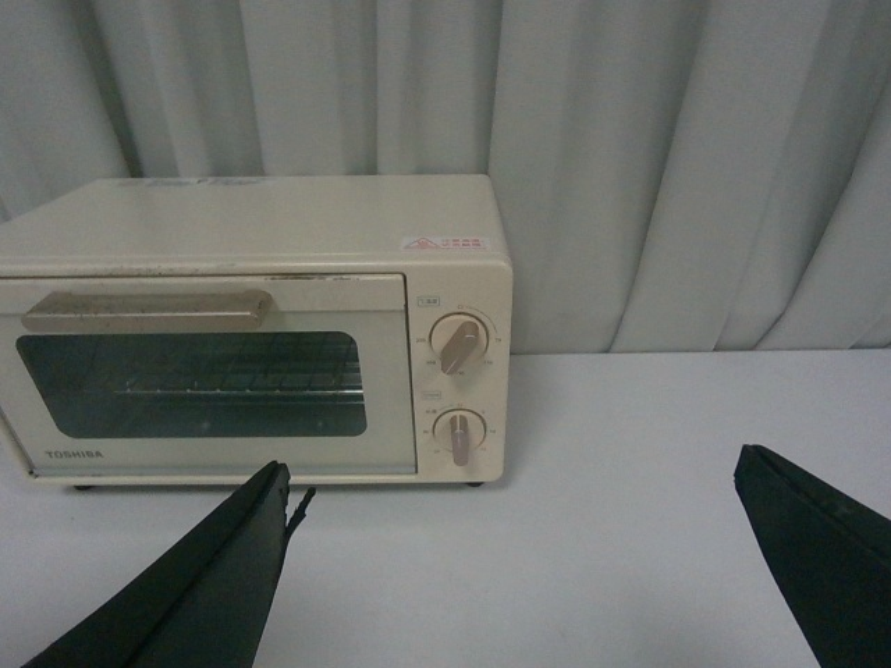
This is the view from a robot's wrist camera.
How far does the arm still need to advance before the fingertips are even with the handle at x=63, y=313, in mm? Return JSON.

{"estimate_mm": 197}

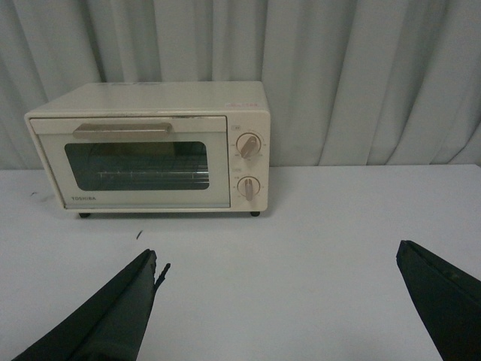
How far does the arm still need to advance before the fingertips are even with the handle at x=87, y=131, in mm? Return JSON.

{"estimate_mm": 309}

